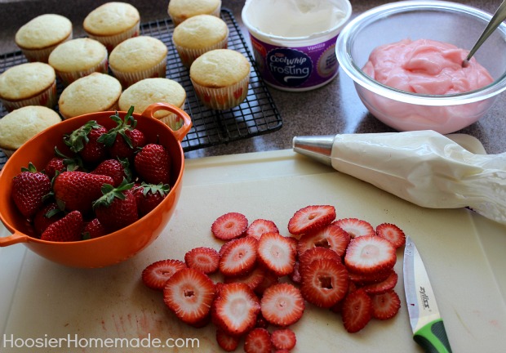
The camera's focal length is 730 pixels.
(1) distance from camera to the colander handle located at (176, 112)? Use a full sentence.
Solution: The colander handle located at (176, 112) has a depth from the camera of 0.697 m.
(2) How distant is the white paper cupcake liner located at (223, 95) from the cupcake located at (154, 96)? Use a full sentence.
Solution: The 3D distance between the cupcake located at (154, 96) and the white paper cupcake liner located at (223, 95) comes to 0.076 m.
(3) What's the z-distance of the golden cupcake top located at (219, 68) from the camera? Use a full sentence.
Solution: The camera sees the golden cupcake top located at (219, 68) at a depth of 0.807 m.
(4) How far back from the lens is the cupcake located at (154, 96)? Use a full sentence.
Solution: The cupcake located at (154, 96) lies at roughly 0.785 m from the camera.
